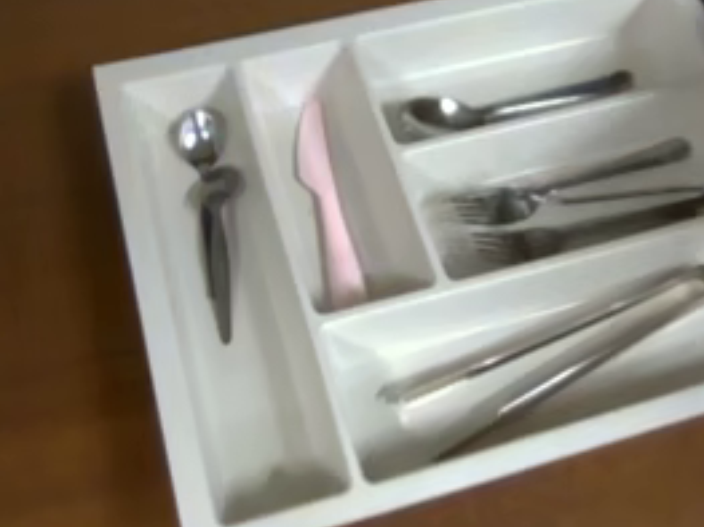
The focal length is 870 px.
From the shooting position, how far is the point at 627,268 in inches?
21.44

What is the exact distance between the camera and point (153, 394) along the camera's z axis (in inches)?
20.80

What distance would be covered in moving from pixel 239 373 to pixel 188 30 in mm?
284

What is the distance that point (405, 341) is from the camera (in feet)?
1.757

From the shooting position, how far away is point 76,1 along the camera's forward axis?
67.6 cm

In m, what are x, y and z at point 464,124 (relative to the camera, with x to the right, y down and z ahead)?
(0.080, -0.099, 0.614)

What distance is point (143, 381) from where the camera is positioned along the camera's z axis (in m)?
0.532

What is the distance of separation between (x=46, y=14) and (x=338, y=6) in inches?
8.96

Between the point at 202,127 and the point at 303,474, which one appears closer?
the point at 303,474

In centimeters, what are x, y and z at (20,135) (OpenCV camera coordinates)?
(-23.6, -9.2, 61.5)

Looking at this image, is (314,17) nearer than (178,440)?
No

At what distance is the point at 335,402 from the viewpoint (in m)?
0.481

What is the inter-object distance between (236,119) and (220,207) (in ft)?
0.216

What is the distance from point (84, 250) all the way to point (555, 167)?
1.066 feet

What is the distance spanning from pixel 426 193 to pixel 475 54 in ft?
0.425

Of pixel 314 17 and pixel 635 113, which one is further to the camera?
pixel 314 17

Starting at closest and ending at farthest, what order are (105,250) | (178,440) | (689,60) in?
1. (178,440)
2. (105,250)
3. (689,60)

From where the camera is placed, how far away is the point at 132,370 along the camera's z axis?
53.6 centimetres

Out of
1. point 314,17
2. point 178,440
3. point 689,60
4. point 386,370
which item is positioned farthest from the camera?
point 314,17

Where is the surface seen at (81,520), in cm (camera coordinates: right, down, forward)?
(-15.2, 14.4, 49.3)

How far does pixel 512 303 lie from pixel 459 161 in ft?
0.340

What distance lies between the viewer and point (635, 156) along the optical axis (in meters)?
0.612

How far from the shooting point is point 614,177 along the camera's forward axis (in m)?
0.604
